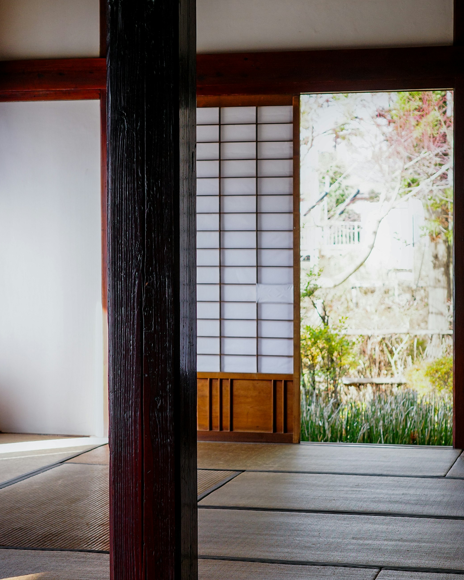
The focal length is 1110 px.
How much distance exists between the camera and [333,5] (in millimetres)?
6600

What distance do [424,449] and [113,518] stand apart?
12.7ft

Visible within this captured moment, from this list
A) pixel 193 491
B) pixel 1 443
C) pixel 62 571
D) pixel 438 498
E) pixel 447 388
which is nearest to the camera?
pixel 193 491

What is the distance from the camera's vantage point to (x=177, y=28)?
293 cm

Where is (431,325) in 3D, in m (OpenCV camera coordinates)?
(1.77, 0.32, 9.89)

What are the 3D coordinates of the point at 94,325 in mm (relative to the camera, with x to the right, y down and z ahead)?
(-856, 220, 6892)

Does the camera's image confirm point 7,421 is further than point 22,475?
Yes

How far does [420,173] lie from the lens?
9.87 m

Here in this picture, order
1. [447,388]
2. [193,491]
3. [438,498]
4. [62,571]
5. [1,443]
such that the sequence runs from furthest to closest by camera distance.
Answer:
[447,388], [1,443], [438,498], [62,571], [193,491]

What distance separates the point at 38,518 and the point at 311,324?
5380 millimetres

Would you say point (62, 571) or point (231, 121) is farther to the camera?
point (231, 121)

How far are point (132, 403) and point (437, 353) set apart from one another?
7.17 meters

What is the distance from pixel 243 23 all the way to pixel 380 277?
3.87 metres

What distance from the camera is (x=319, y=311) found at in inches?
387

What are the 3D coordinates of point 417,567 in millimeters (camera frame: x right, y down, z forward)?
(665, 995, 3980)

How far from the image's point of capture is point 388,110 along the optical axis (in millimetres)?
9877

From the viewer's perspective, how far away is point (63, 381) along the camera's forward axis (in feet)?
22.9

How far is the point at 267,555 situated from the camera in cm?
416

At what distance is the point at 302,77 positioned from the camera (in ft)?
21.8

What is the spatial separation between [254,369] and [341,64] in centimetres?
190

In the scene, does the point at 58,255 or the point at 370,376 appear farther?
the point at 370,376

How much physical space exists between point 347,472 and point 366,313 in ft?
14.3

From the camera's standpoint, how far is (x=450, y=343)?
9.95 metres
